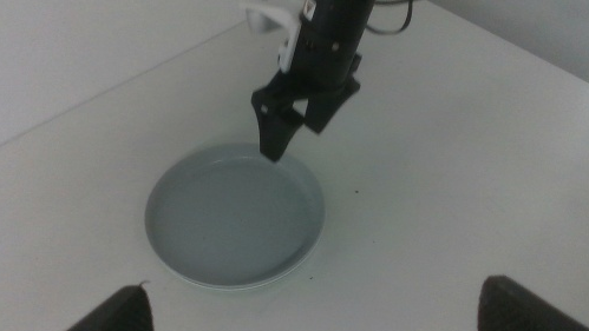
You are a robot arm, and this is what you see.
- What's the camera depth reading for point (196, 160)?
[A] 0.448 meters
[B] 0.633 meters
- [B]
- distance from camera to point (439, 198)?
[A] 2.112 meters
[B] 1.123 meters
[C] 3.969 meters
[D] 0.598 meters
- [D]
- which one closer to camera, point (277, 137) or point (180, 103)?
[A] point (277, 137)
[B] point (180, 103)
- [A]
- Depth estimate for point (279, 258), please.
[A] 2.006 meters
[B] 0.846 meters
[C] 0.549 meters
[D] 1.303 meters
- [C]
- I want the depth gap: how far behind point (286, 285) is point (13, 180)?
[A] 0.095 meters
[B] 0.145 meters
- [A]
